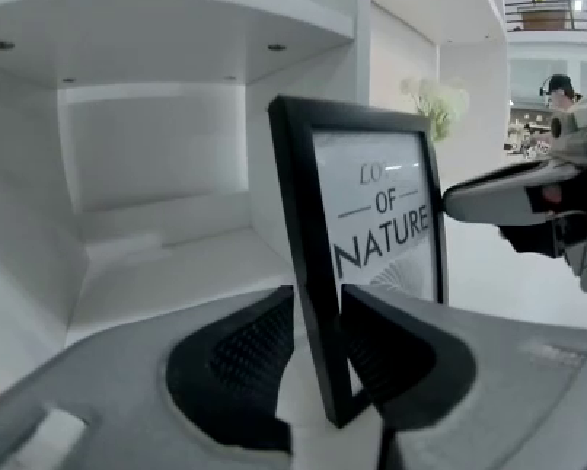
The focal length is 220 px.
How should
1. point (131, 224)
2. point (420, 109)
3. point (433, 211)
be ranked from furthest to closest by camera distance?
point (420, 109) → point (131, 224) → point (433, 211)

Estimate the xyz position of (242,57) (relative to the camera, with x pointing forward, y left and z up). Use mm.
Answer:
(158, 52, 158)

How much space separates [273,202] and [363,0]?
0.247 metres

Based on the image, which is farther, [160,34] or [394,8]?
[394,8]

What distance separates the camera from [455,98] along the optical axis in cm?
29.1

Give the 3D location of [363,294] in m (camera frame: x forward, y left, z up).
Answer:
(0.101, -0.032, -0.029)

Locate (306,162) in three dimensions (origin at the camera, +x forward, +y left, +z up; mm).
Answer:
(93, -5, 32)

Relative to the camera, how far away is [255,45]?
131mm

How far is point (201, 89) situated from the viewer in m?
0.266

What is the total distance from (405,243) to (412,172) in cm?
5.1

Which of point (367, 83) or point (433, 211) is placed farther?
point (433, 211)

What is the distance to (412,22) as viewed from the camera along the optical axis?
1.213 feet

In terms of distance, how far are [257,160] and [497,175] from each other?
288 mm

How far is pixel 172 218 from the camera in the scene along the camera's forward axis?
0.326 m

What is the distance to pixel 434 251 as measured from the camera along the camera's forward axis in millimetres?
159

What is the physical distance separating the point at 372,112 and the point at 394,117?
0.023 meters

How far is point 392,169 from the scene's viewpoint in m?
0.124

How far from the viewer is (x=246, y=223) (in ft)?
1.272

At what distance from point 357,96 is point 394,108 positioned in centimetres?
48.3

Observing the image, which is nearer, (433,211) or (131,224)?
(433,211)

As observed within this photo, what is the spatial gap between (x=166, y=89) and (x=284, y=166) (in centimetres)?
28.4

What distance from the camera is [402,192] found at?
133 mm

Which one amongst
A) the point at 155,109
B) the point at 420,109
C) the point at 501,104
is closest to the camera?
the point at 155,109
